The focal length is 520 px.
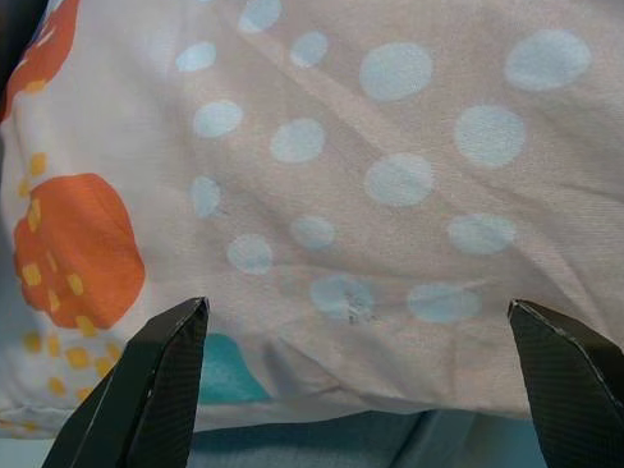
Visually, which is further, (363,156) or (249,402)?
(249,402)

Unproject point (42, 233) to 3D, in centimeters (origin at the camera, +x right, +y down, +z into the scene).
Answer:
(-10.6, 0.0, 20.4)

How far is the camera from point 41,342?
0.220 meters

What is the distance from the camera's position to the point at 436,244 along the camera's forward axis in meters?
0.126

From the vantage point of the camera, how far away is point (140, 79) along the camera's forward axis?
0.183 meters

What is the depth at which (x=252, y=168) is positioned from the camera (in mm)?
150

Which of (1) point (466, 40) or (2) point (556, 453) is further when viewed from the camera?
(1) point (466, 40)

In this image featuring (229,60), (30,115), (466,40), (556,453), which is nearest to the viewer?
(556,453)

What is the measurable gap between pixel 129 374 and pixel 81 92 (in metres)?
0.156

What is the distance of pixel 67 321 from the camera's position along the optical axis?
20.6 centimetres

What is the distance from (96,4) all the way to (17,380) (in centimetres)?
16.8

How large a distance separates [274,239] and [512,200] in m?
0.066

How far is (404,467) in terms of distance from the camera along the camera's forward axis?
285mm

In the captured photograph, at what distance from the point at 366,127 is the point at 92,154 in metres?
0.111

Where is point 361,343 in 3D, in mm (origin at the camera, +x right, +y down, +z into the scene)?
(14, 30, 143)

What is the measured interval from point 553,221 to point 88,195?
15.5cm

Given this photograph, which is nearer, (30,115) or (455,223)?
(455,223)

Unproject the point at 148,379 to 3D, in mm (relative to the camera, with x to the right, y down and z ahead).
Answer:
(-25, 23, 80)

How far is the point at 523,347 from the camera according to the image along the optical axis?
103 mm

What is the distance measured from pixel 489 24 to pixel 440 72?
1.4 cm

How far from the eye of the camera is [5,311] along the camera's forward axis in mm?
229

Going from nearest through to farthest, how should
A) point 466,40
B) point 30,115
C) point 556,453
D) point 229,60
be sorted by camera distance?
point 556,453
point 466,40
point 229,60
point 30,115

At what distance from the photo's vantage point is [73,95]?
0.205 metres
